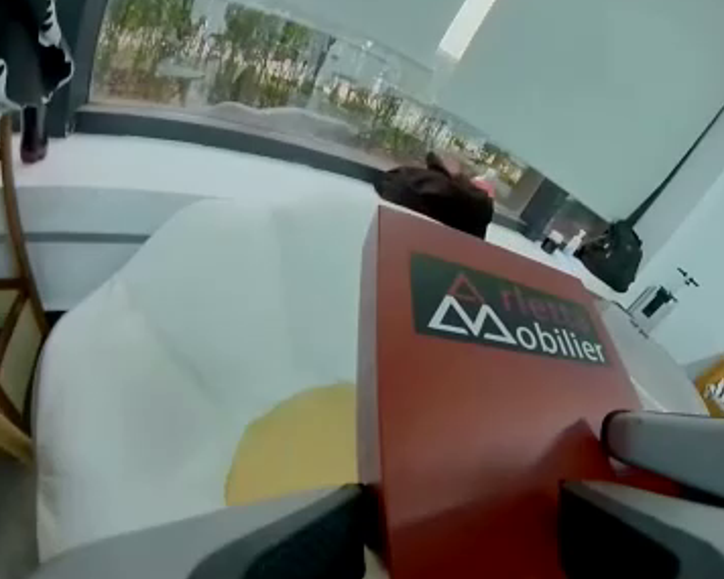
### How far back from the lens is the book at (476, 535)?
2.6 inches

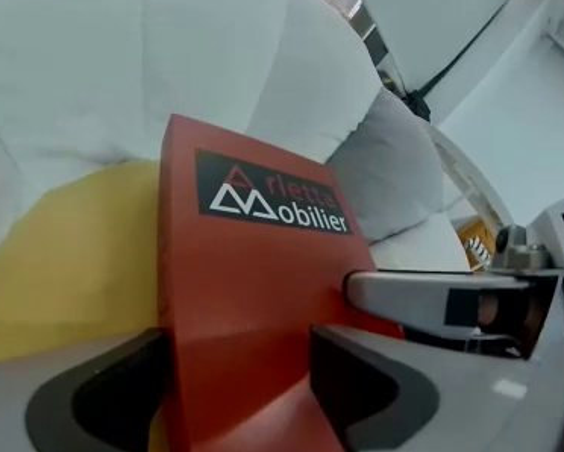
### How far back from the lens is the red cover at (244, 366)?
3.2 inches

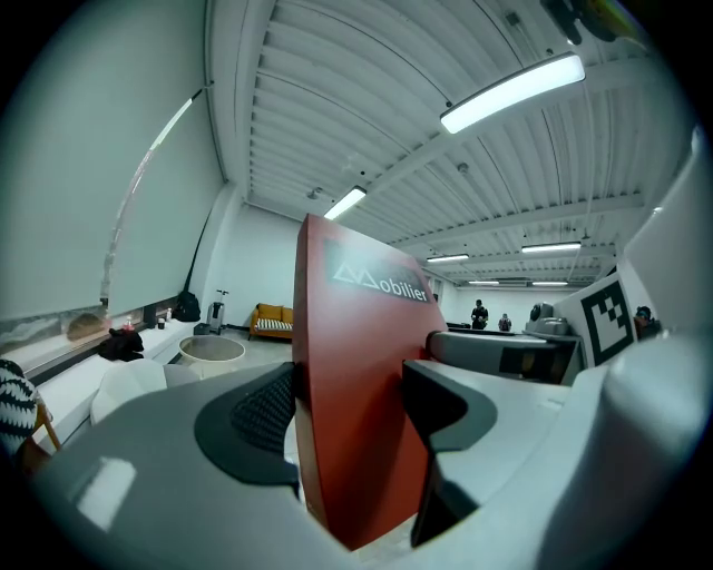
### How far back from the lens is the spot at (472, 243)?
136.7 inches

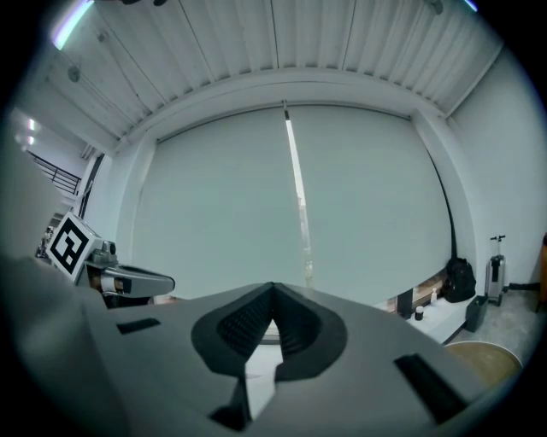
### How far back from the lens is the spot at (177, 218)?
36.5 inches

